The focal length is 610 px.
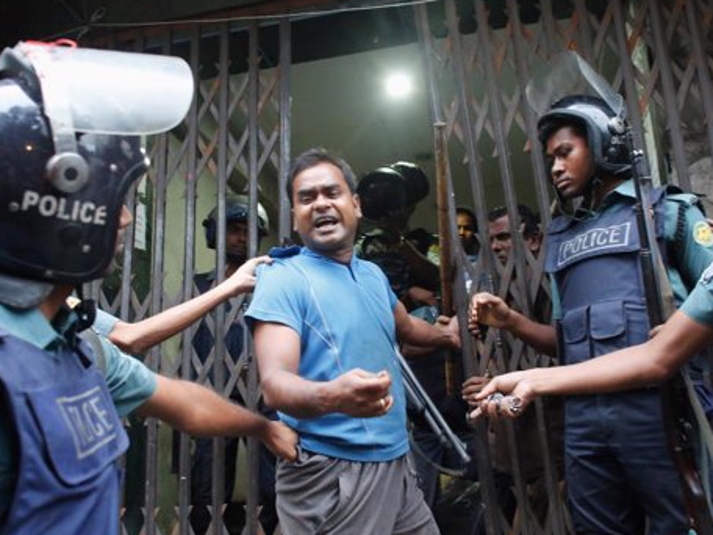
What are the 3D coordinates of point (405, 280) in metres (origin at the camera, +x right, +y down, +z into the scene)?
(0.33, 0.09, 4.06)

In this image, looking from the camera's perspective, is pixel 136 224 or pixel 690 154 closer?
pixel 690 154

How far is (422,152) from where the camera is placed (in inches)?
274

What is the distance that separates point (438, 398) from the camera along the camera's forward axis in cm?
392

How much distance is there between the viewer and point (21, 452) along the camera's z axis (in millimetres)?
975

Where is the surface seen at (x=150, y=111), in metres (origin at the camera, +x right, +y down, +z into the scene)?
(-0.43, -0.33, 1.30)

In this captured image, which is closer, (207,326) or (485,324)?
(485,324)

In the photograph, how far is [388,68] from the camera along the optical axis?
518 cm

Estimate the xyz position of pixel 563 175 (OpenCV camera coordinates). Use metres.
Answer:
(0.88, -0.39, 2.61)

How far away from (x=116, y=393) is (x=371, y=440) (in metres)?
0.99

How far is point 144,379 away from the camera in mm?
1651

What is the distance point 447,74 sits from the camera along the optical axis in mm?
3616

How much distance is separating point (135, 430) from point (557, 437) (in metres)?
2.87

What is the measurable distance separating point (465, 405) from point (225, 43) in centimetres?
267

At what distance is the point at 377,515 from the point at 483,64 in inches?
94.1

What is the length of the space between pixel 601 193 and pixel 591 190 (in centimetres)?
4

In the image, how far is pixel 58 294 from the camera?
1.30 meters

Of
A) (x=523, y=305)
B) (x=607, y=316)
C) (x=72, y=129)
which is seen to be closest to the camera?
(x=72, y=129)

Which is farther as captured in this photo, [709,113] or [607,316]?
[709,113]

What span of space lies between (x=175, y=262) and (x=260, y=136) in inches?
81.1

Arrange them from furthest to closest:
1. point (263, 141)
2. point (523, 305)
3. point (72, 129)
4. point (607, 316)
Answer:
point (263, 141)
point (523, 305)
point (607, 316)
point (72, 129)

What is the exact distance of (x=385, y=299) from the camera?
8.76 feet

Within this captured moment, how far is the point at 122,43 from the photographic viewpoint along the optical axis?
409 cm
